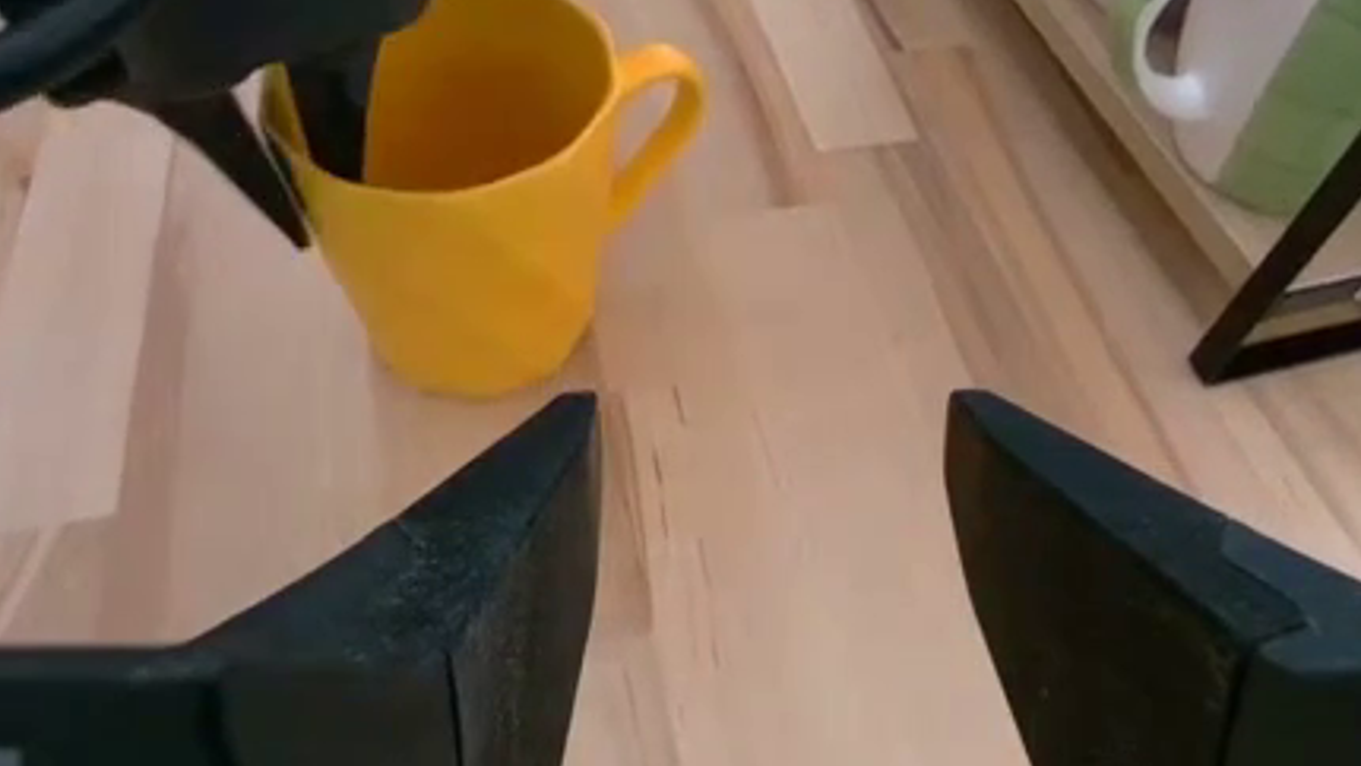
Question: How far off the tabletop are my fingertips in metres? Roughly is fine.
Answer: The drop is 0.17 meters.

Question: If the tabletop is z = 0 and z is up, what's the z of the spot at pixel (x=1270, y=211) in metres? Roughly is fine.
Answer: It's 0.05 meters up.

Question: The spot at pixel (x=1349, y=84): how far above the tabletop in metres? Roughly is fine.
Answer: It's 0.11 meters up.

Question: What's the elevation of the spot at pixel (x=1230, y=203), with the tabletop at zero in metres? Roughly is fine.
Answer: It's 0.05 meters up.

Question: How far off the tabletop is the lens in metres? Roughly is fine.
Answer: The camera is at 0.27 meters.

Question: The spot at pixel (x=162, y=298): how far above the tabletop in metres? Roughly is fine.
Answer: Its height is 0.00 meters.

